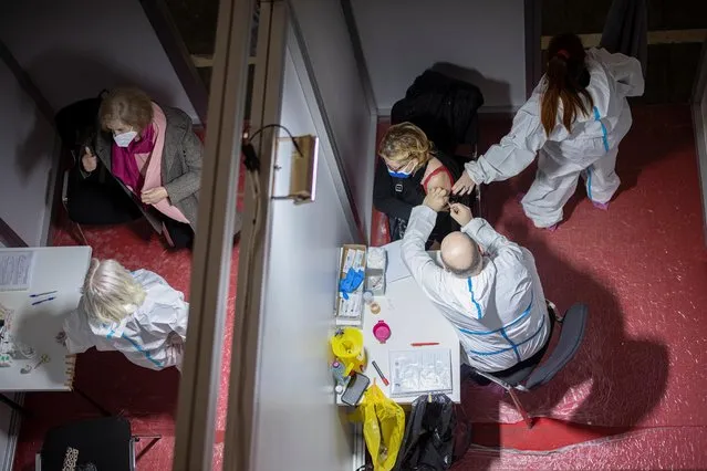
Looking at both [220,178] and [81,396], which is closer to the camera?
[220,178]

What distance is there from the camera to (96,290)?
2850 mm

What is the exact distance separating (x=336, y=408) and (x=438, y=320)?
56 centimetres

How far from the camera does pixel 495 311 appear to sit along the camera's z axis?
2.74 metres

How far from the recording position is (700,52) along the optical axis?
12.6 feet

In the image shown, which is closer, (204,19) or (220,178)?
(220,178)

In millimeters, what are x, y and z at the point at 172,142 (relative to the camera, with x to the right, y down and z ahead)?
(-812, -418, 3463)

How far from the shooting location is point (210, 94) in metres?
2.27

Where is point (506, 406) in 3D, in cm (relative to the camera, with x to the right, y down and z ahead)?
(74, 82, 373)

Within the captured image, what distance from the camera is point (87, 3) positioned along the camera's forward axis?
3574 millimetres

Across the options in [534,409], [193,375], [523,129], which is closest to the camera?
[193,375]

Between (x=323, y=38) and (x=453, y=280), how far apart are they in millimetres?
1102

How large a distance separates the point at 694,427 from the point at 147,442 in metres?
2.63

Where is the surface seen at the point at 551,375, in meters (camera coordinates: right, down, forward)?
(0.73, 0.52, 2.87)

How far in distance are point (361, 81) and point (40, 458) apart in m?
2.33

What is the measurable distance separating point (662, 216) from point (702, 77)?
0.72 m

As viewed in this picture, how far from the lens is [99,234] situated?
14.2ft

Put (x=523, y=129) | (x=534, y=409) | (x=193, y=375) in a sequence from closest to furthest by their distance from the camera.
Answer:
(x=193, y=375) → (x=523, y=129) → (x=534, y=409)

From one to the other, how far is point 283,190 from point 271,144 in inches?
6.6

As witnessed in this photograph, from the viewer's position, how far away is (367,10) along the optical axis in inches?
140

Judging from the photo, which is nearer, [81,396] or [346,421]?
[346,421]

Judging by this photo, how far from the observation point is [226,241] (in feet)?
6.96

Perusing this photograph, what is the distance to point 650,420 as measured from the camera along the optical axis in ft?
11.8
